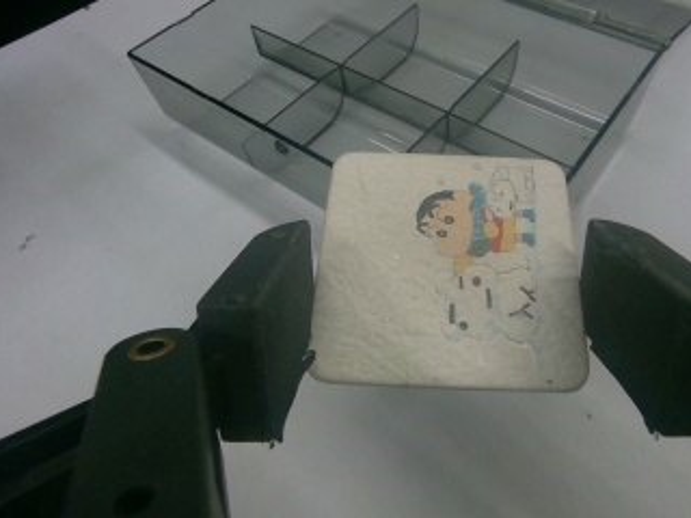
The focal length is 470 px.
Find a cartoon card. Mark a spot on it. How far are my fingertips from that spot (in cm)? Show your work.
Where the fingertips would meet: at (450, 286), depth: about 11.2 cm
Cartoon card: at (448, 303), depth: about 9.0 cm
Ahead = object depth - fingertip depth = 9.0 - 11.2 = -2.2 cm
Right of the fingertips: about -0.2 cm
Down from the fingertips: about 0.2 cm
Total distance = sqrt(ahead^2 + right^2 + down^2) = sqrt((-2.2)^2 + (-0.2)^2 + 0.2^2) = 2.2 cm
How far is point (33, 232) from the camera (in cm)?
20.1
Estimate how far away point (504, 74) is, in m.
0.218
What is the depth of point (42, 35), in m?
0.283
